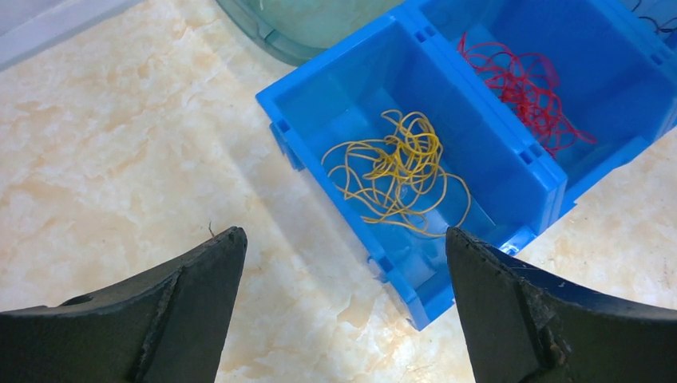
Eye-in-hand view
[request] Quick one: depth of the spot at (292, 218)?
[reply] 37.3 cm
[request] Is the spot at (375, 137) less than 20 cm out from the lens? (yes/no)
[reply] No
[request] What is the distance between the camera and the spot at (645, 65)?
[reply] 29.7 cm
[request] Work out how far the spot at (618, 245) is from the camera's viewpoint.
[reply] 37.0 cm
